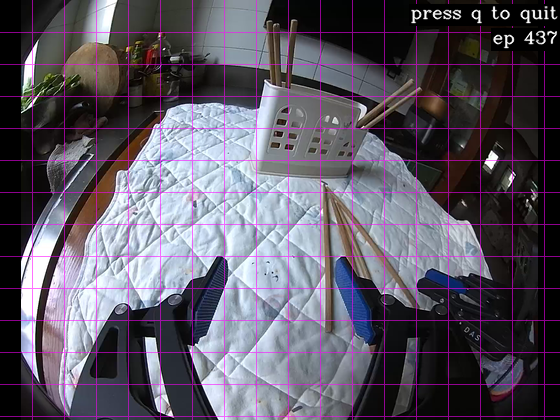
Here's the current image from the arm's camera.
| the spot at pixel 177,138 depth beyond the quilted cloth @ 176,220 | 13.8 cm |
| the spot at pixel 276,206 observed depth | 27.1 cm |
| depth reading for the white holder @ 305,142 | 29.4 cm |
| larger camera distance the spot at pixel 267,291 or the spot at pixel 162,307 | the spot at pixel 267,291 |
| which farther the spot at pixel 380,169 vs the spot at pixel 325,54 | the spot at pixel 325,54 |
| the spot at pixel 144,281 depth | 15.3 cm |
